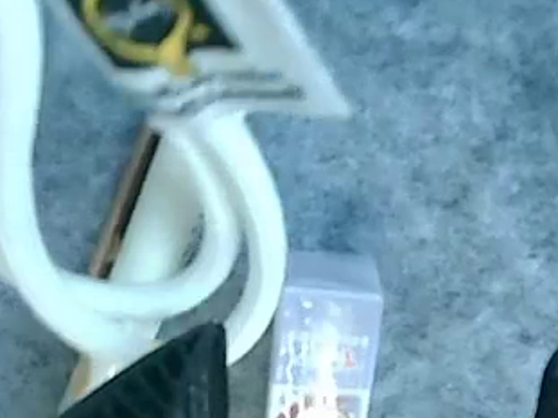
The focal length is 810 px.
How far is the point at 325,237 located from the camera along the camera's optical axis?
0.14 meters

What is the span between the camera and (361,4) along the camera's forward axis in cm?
12.3

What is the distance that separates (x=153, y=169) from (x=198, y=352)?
2.9cm

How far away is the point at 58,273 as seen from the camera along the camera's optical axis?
116 millimetres

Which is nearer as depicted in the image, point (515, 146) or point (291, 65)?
point (291, 65)

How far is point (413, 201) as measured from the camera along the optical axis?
13.4 cm

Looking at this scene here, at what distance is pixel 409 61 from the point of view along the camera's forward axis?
0.13 meters

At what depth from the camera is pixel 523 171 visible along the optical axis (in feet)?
0.43

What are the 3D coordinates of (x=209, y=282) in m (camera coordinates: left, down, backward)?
(0.011, 0.011, -0.125)

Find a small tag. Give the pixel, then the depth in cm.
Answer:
[167, 17], 8.3 cm

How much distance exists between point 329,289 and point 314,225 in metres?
0.01

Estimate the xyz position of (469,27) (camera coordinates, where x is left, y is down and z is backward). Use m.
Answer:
(-0.029, -0.028, -0.124)

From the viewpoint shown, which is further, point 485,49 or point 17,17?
point 485,49

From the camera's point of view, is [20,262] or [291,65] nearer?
[291,65]

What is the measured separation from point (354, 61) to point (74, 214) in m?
0.05

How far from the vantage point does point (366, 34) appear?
4.91 inches

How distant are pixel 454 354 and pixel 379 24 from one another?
0.196 feet

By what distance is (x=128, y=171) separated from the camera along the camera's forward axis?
5.15 inches
